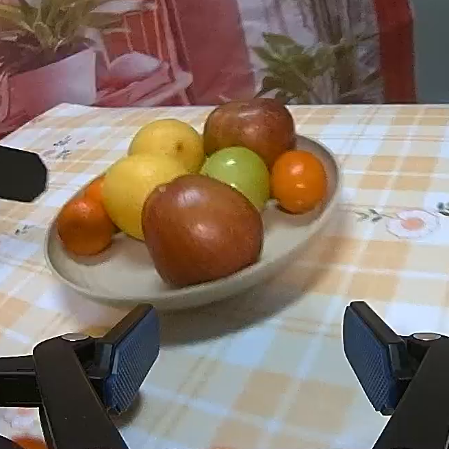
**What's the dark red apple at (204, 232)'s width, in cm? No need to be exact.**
I'd put it at 6 cm.

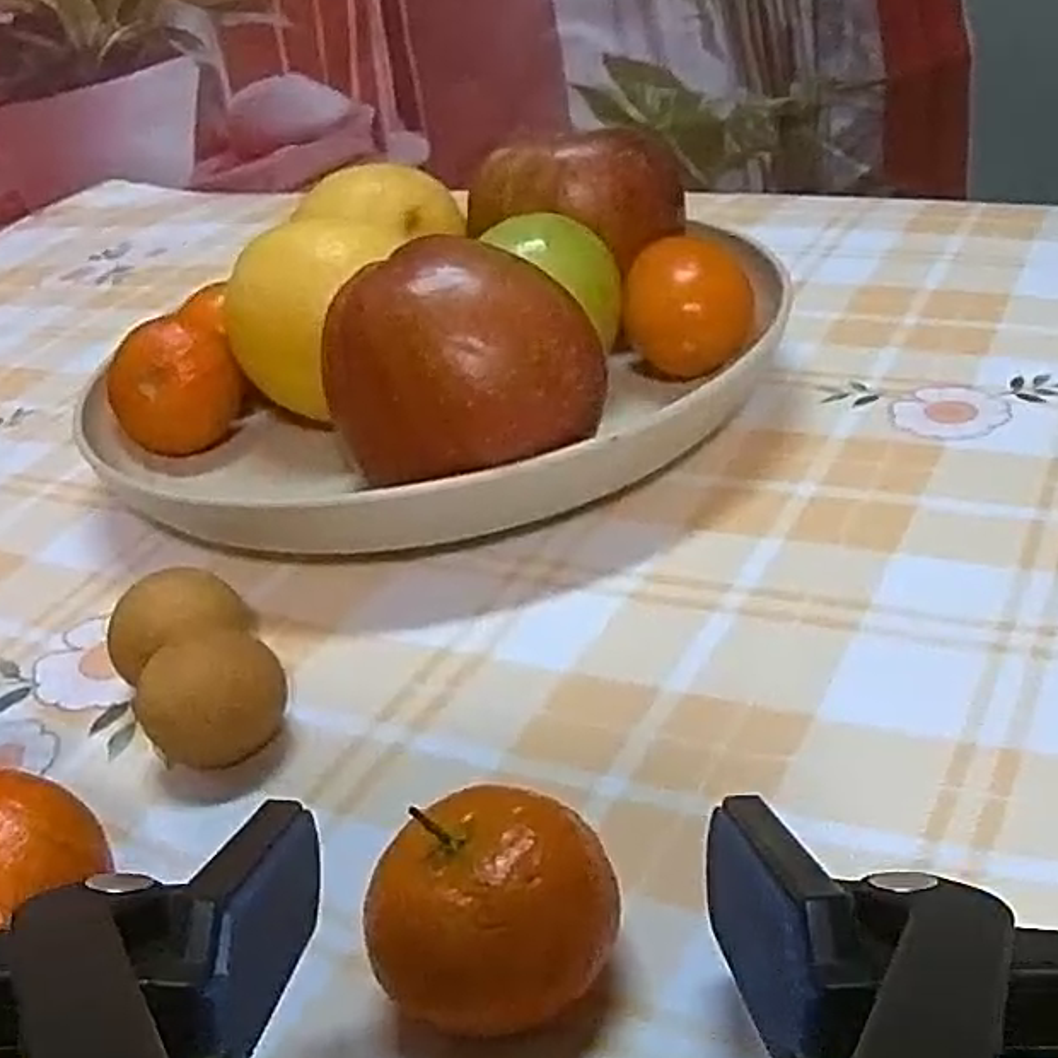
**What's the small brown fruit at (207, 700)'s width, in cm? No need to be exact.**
I'd put it at 3 cm.

